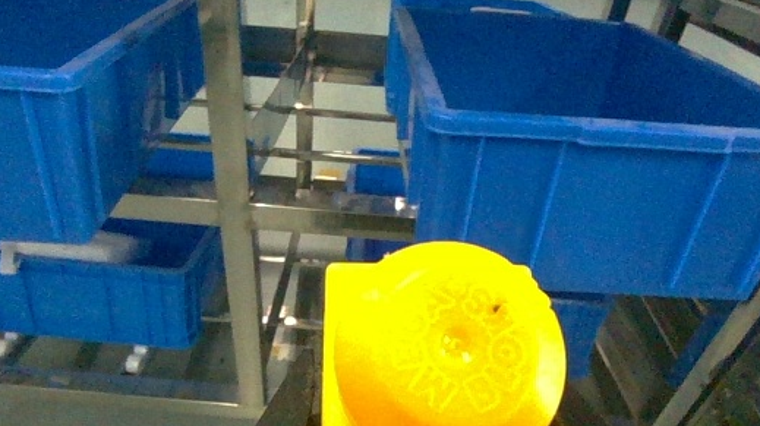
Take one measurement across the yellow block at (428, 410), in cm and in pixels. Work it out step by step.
Real size ≈ 2.9 cm
Edge pixels: (322, 409), (553, 413)
Apparent size = √((553 − 322)² + (413 − 409)²) = 231 px
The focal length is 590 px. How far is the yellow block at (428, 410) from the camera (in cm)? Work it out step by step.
Depth = focal length × real size ÷ apparent size = 590 × 2.9 ÷ 231 = 7.4 cm
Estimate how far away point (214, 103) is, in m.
0.615
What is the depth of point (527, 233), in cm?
53.2
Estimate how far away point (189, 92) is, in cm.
91.8
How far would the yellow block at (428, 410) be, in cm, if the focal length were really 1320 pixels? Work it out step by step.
Depth = focal length × real size ÷ apparent size = 1320 × 2.9 ÷ 231 = 16.6 cm
